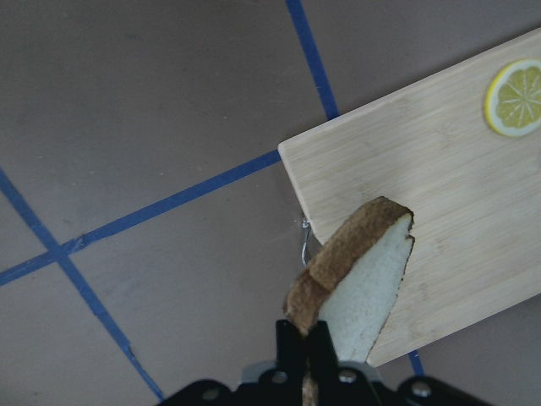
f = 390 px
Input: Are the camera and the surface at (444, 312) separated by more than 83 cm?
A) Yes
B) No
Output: B)
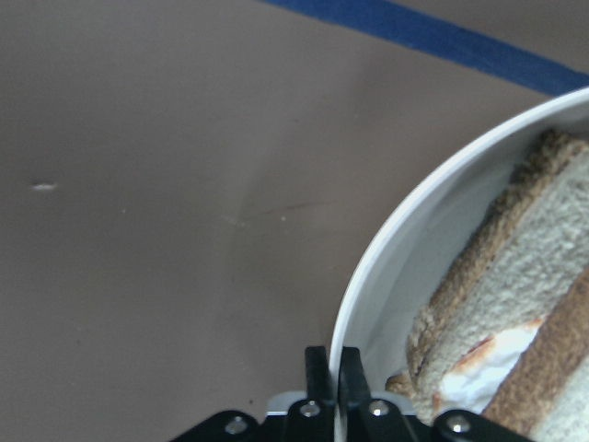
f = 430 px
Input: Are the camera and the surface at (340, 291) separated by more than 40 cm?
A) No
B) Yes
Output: A)
